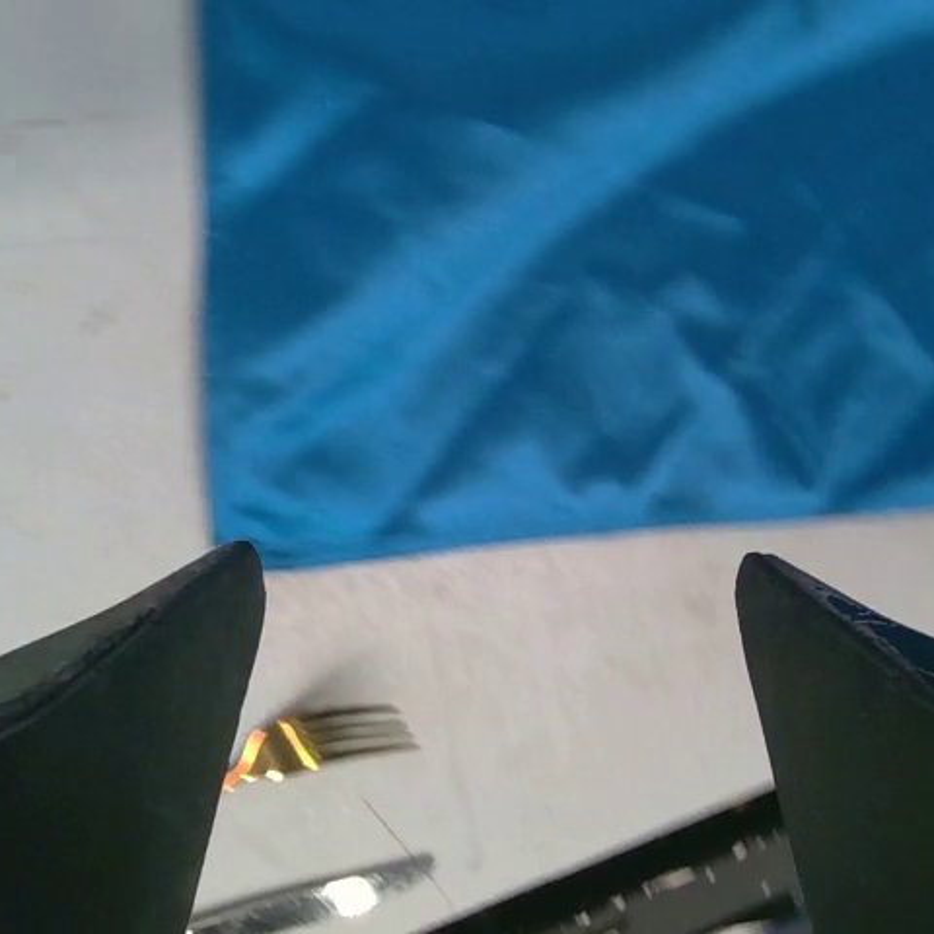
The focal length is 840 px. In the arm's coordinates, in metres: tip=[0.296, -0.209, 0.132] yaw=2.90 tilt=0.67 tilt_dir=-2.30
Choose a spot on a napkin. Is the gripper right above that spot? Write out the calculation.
Napkin: pixel (726, 273)
Where the gripper would land: (358, 415)
Gap right in the image ≈ 0.132 m
Gap up in the image ≈ 0.040 m
Image right, in the arm's axes = (cos(yaw), sin(yaw)) = (cos(2.90), sin(2.90)) = (-0.971, 0.239)
Image up, in the arm's axes = (-sin(yaw), cos(yaw)) = (-0.239, -0.971)
Move = gap right × image right + gap up × image up = 0.132 × (-0.971, 0.239) + 0.040 × (-0.239, -0.971) = (-0.138, -0.007) m
Goal = tip + move = (0.296, -0.209) + (-0.138, -0.007) = (0.158, -0.216) m
Distance to move = √((-0.138)² + (-0.007)²) = 0.138 m
Lined up (within 0.02 m)? 0.138 ≥ 0.02, so no
